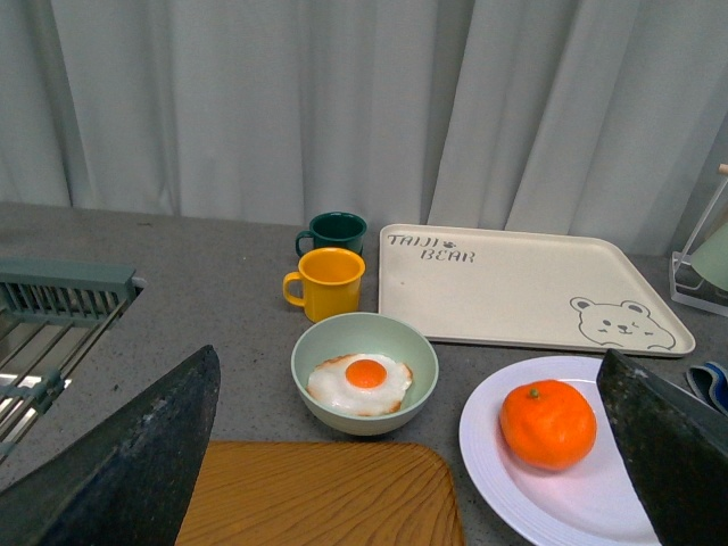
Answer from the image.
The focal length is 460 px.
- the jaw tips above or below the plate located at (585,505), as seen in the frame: above
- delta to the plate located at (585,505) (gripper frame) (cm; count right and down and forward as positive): (+17.0, +27.4, +14.5)
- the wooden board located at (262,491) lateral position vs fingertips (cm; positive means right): -8.7
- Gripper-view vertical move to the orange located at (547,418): down
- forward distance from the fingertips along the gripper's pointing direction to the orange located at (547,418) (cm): 18.2
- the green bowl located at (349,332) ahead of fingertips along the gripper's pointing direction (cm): 29.8
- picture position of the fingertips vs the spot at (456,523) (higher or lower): higher
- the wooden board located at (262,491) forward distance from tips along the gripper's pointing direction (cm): 13.9
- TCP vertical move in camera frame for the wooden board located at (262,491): down
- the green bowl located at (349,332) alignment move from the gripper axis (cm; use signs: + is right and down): (-2.4, +21.3)
